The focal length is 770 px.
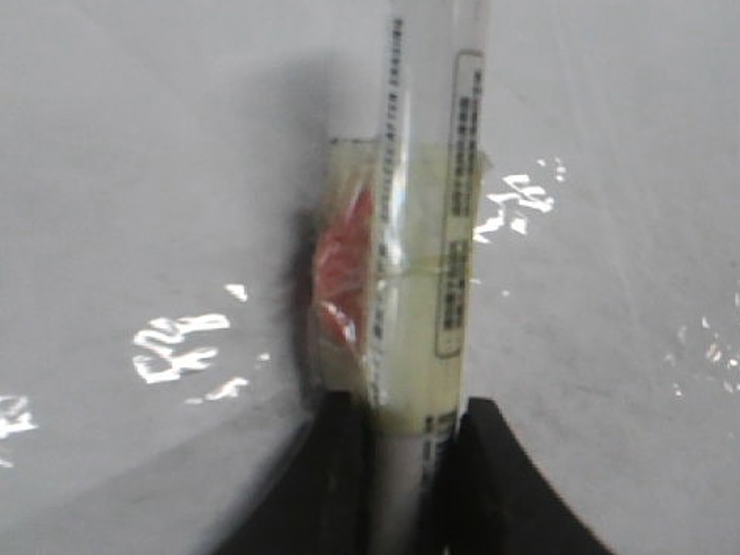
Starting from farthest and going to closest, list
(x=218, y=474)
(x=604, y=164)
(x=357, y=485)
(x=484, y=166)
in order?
(x=604, y=164), (x=484, y=166), (x=218, y=474), (x=357, y=485)

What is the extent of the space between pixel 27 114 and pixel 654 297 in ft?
0.434

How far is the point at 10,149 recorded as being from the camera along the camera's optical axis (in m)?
0.104

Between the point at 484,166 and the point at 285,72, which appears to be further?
the point at 484,166

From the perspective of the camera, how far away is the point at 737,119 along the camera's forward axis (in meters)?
0.197

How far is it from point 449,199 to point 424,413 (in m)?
0.030

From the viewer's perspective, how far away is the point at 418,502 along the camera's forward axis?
0.365ft

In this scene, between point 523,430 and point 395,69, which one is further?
point 523,430

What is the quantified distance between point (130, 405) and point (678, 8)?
158 mm

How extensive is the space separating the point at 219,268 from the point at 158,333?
0.043 ft

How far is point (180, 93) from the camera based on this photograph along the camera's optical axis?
11.7 cm

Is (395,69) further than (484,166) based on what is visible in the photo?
No

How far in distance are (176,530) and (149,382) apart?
0.021m

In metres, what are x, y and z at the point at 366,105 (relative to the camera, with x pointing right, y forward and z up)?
(-0.001, 0.134, 0.030)

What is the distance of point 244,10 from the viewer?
0.123 metres

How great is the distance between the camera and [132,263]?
111mm

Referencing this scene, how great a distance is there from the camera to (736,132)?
0.196 meters

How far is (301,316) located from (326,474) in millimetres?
39

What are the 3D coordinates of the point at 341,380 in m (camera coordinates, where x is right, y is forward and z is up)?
(-0.004, 0.119, -0.016)

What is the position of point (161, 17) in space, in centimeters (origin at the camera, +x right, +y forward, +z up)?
(-3.1, 11.6, 3.9)

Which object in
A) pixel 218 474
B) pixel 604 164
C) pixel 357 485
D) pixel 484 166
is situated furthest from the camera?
pixel 604 164

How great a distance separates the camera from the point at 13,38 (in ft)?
0.344

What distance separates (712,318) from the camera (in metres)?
0.185
